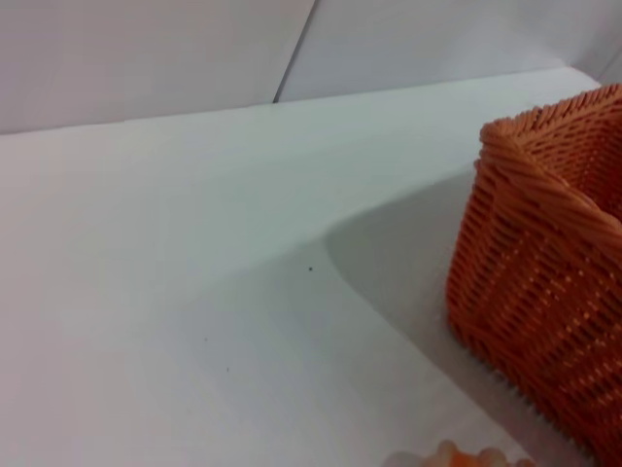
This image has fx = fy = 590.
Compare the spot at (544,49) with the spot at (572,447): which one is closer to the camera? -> spot at (572,447)
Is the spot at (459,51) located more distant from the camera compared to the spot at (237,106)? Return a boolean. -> True
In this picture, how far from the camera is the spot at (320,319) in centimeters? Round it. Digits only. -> 26
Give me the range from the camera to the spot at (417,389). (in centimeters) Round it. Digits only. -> 25
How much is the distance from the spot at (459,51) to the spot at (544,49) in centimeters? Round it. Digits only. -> 21
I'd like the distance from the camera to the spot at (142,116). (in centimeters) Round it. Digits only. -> 32
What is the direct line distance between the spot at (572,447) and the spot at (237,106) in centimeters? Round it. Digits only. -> 26
